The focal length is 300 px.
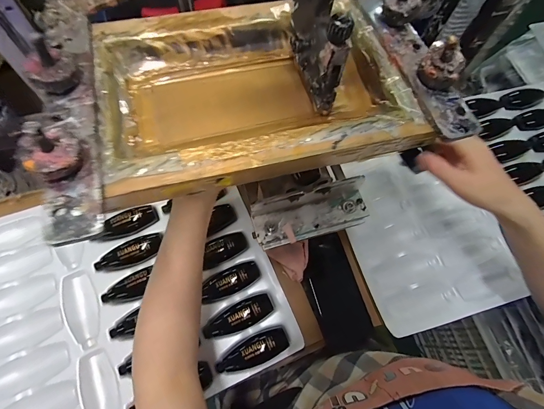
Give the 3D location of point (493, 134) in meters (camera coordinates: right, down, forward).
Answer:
(0.443, -0.140, 0.603)

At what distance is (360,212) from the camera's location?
36.9cm

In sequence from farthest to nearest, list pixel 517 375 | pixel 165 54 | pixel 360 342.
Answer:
pixel 517 375, pixel 360 342, pixel 165 54

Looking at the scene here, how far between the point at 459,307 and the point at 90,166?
50.6cm

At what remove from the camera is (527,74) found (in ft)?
2.182

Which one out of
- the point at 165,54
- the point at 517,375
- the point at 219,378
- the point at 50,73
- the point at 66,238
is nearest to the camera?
the point at 66,238

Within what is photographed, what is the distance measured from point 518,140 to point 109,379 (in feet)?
2.649

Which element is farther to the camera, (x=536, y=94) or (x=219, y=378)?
(x=536, y=94)

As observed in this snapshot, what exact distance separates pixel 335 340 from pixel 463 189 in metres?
0.379

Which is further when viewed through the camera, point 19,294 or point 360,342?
point 360,342

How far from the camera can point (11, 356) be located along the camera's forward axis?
407 mm

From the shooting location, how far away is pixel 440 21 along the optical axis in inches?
23.60

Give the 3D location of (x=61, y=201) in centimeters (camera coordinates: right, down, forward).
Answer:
(-12.4, -0.1, 17.7)

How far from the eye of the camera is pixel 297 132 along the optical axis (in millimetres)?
214

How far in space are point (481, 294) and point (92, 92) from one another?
55.1 centimetres

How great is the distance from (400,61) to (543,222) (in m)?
0.245

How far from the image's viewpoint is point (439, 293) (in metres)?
0.467

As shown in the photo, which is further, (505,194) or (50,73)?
(505,194)

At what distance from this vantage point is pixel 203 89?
253 mm

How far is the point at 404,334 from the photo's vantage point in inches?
16.69

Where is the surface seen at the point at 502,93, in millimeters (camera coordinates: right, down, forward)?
(488, -235, 636)

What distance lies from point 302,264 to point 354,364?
0.152 metres

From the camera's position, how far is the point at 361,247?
48.0 cm
